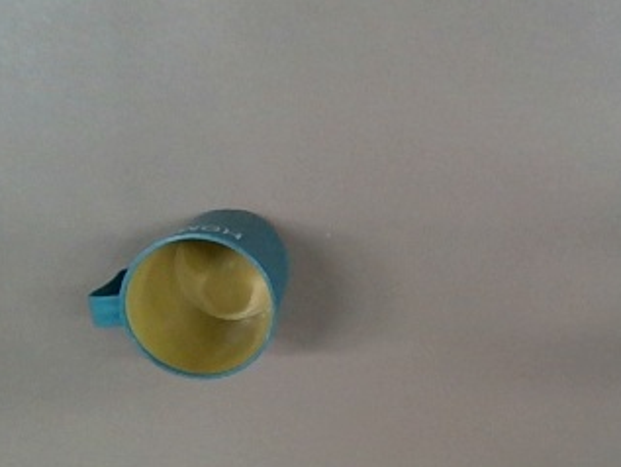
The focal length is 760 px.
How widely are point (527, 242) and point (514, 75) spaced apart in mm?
106

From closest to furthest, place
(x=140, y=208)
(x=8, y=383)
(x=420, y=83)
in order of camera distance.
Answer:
(x=420, y=83) < (x=140, y=208) < (x=8, y=383)

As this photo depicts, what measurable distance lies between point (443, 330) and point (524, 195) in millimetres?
104

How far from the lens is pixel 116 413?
531 mm

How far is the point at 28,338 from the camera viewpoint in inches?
20.67

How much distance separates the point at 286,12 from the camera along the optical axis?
46.8 centimetres

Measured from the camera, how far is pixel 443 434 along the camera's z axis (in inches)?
20.25

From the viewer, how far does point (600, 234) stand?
47.7 centimetres

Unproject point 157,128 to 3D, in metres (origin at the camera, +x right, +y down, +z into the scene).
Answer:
(-0.093, -0.064, 0.489)

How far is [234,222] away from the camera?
0.455 meters

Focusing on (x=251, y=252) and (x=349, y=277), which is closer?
(x=251, y=252)

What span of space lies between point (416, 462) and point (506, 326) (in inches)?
4.58

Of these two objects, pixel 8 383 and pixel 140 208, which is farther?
pixel 8 383

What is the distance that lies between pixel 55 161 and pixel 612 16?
1.166ft

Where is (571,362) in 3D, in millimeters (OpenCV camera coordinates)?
(177, 87, 496)

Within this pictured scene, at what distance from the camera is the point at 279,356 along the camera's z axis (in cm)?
51.3

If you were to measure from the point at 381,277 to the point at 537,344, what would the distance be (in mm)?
116

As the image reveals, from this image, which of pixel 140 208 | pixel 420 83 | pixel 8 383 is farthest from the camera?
pixel 8 383

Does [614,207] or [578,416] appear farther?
[578,416]

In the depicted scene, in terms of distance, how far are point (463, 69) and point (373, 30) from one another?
60 mm

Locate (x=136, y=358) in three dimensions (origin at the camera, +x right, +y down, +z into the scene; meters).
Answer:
(-0.116, 0.085, 0.522)

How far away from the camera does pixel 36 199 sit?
1.656ft

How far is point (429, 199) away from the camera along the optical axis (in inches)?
19.01
